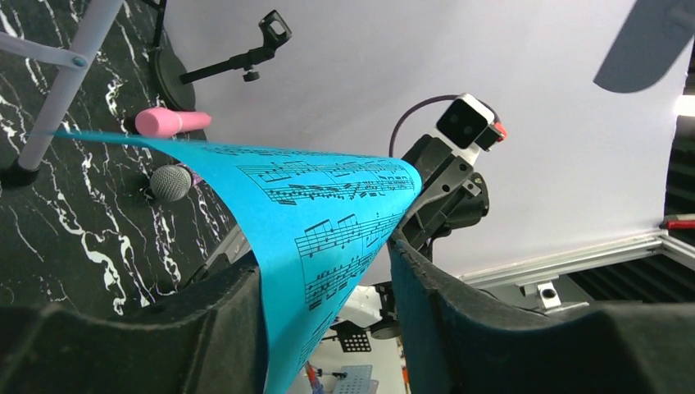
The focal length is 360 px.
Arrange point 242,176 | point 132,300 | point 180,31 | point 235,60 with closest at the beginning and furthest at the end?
point 242,176, point 132,300, point 235,60, point 180,31

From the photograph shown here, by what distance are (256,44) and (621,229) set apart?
907 millimetres

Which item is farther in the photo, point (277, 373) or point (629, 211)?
point (629, 211)

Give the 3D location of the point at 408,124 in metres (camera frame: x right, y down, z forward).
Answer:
(0.142, -0.160, 0.744)

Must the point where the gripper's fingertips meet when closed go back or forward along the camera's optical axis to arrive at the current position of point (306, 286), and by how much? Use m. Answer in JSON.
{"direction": "back", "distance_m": 0.028}

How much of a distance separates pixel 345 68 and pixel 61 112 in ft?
1.788

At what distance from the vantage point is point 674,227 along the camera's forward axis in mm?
838

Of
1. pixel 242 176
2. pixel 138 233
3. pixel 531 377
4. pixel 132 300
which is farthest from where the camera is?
pixel 138 233

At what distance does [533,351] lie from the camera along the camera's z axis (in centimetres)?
4.3

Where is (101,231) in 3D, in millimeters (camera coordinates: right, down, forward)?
(-262, 34, 384)

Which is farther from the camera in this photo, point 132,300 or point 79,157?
point 132,300

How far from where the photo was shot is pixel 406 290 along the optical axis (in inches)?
4.16

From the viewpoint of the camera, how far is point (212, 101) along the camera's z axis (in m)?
0.737

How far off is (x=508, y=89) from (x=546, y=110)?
0.306ft

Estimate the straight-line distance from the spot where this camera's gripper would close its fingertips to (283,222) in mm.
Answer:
39

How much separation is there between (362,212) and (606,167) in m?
0.840

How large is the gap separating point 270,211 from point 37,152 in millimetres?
276

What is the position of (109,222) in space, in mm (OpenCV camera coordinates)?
(-264, 24, 400)

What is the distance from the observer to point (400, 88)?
0.723 metres

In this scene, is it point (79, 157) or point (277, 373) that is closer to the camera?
point (277, 373)

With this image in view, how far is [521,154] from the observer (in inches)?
29.88

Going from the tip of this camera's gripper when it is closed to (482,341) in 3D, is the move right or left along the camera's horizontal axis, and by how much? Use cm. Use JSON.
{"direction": "right", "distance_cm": 2.3}

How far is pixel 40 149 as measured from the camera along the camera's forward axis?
10.86 inches

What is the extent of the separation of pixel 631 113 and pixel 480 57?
0.341 m

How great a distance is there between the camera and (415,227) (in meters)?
0.329

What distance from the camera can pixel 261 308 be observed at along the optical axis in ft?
0.337

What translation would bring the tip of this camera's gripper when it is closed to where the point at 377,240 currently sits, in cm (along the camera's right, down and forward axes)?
(1.9, 0.0, 1.3)
